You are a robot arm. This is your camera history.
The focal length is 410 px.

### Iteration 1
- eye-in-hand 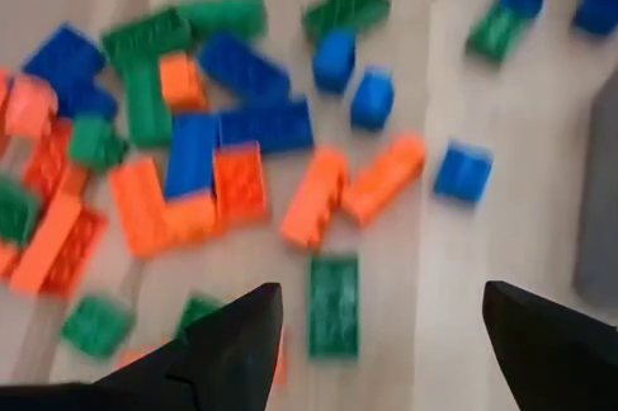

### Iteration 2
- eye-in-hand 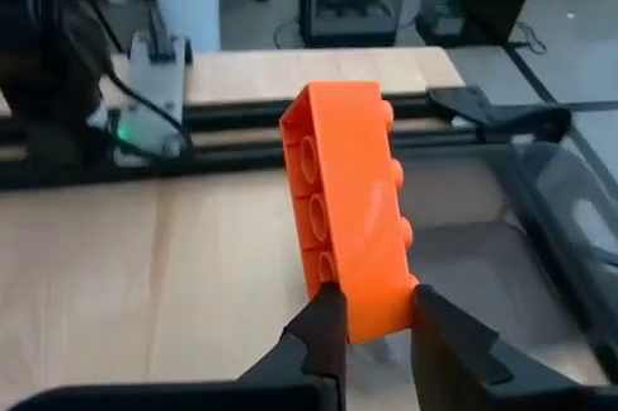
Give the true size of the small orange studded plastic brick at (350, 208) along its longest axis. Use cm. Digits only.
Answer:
6.4
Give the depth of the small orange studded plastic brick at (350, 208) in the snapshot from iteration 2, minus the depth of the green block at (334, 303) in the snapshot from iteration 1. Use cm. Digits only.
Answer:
-15.2
